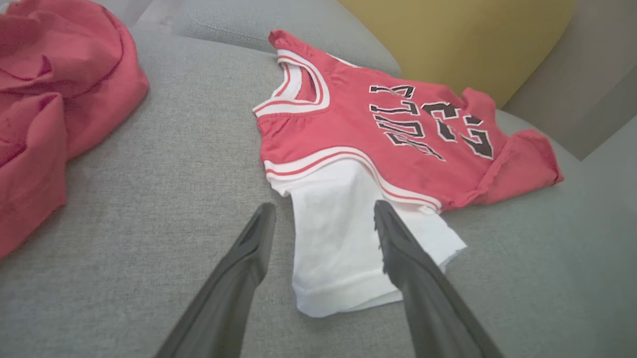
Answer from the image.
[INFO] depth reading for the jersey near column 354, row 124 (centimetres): 25
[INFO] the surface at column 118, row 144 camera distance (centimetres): 17
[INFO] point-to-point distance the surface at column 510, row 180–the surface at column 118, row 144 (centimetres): 36
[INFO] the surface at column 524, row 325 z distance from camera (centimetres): 18
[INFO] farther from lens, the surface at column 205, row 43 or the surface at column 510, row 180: surface at column 205, row 43
